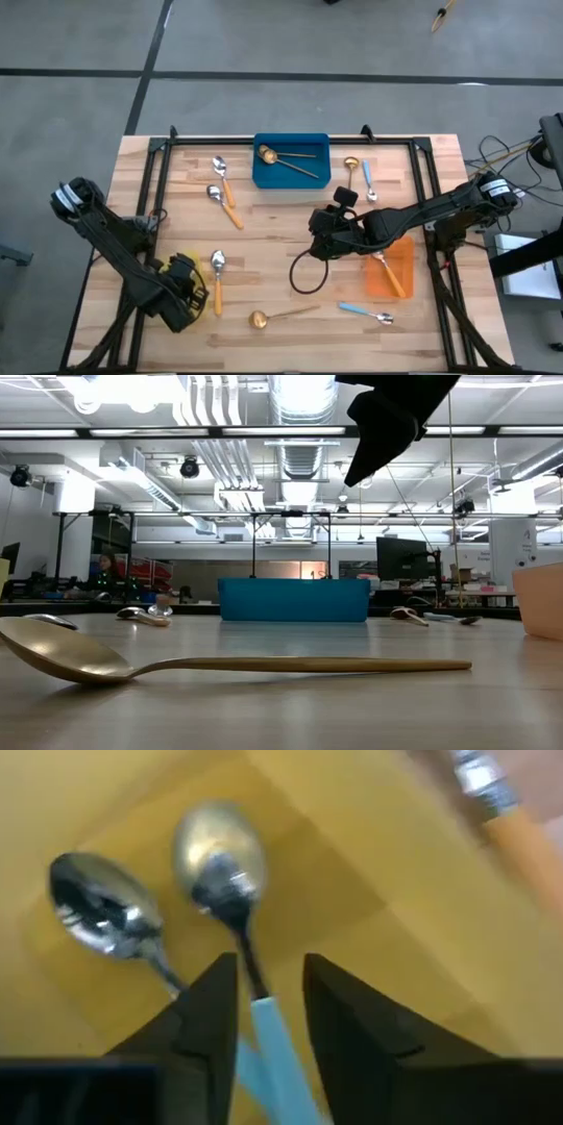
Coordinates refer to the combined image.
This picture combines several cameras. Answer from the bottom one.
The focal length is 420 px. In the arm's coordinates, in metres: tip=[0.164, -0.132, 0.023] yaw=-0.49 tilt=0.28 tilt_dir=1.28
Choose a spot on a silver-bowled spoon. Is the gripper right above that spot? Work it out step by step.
Silver-bowled spoon: pixel (229, 883)
Where the gripper would land: (268, 943)
Error right in the picture ≈ -0.012 m
Error up in the picture ≈ 0.022 m
Picture right, in the arm's axes = (cos(yaw), sin(yaw)) = (cos(-0.49), sin(-0.49)) = (0.882, -0.471)
Picture up, in the arm's axes = (-sin(yaw), cos(yaw)) = (0.471, 0.882)
Move = error right × picture right + error up × picture up = -0.012 × (0.882, -0.471) + 0.022 × (0.471, 0.882) = (0.000, 0.025) m
New position = tip + move = (0.164, -0.132) + (0.000, 0.025) = (0.164, -0.107) m
Length of the move = √(0.000² + 0.025²) = 0.025 m
Lined up (within 0.02 m)? 0.025 ≥ 0.02, so no
